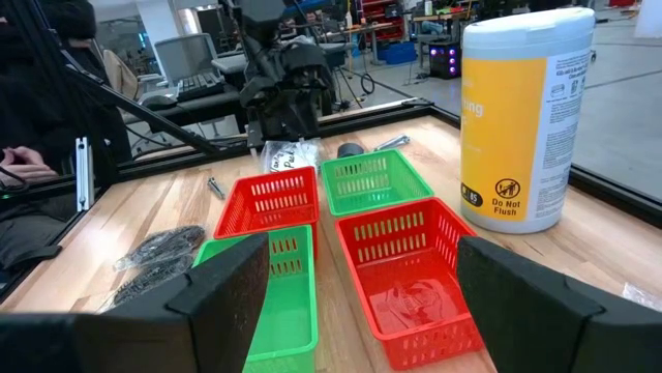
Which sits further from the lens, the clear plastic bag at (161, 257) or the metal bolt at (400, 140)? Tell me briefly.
It would be the metal bolt.
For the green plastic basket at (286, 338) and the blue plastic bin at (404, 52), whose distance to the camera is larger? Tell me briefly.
The blue plastic bin is the farther one.
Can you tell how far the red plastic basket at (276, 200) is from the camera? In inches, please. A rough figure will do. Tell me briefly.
Around 19 inches.
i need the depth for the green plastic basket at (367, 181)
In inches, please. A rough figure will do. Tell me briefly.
Roughly 20 inches from the viewpoint.
